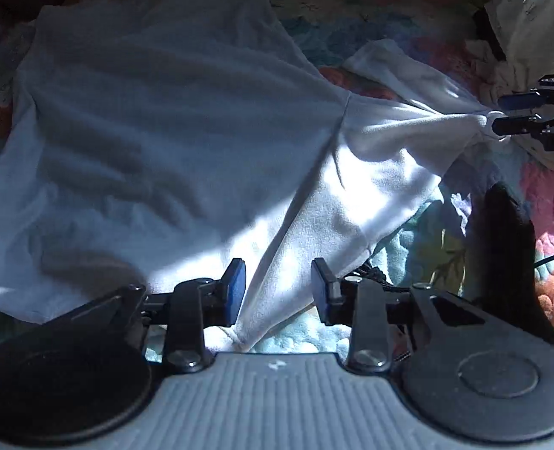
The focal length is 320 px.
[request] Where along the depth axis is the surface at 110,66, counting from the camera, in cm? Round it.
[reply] 38
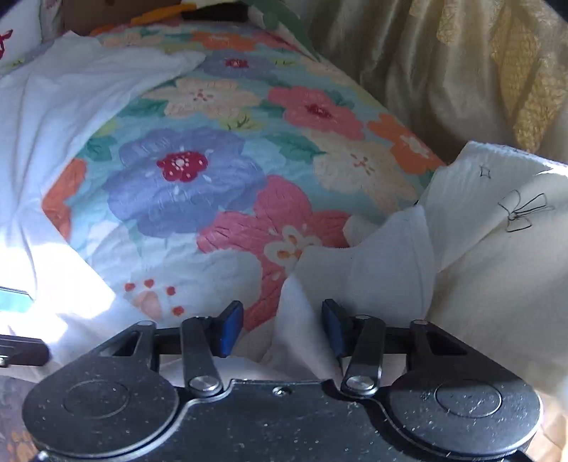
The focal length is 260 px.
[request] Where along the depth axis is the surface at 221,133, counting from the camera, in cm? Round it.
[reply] 28
